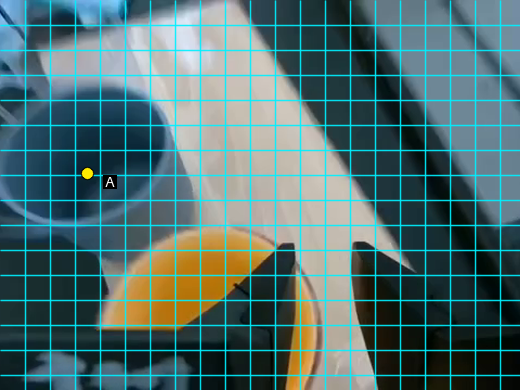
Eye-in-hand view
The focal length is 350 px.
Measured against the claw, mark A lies left.
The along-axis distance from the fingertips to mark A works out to 13.0cm.
